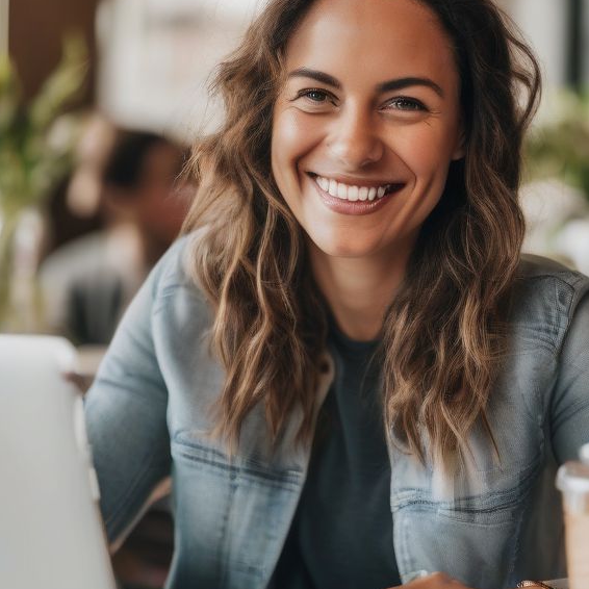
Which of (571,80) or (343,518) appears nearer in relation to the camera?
(343,518)

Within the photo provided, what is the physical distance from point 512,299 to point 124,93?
267 inches

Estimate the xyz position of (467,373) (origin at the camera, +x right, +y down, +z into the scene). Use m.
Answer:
(0.17, 0.08, 1.36)

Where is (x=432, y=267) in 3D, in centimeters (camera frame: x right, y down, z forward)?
(15, -3, 150)

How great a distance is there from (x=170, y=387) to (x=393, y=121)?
14.2 inches

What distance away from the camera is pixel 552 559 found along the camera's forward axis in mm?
1478

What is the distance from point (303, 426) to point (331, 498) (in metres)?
0.10

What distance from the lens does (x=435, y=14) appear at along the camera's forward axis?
1.45m

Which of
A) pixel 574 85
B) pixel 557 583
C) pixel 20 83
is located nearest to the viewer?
pixel 557 583

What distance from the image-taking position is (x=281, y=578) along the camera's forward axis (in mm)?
1479

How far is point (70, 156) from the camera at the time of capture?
3517 millimetres

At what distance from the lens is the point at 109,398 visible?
4.87 feet

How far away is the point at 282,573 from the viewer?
148cm

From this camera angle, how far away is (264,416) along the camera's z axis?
1420mm

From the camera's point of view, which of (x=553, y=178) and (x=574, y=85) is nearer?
(x=553, y=178)

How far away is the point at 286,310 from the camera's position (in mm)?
1489

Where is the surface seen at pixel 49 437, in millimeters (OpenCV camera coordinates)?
(-144, 84, 819)

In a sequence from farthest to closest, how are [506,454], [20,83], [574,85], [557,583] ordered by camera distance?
[574,85] > [20,83] > [506,454] > [557,583]

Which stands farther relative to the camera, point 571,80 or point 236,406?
point 571,80

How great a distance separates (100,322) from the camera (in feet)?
12.9

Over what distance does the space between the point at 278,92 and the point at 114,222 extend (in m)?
2.51

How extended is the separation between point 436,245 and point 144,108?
6702mm

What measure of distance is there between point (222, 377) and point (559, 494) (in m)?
0.39
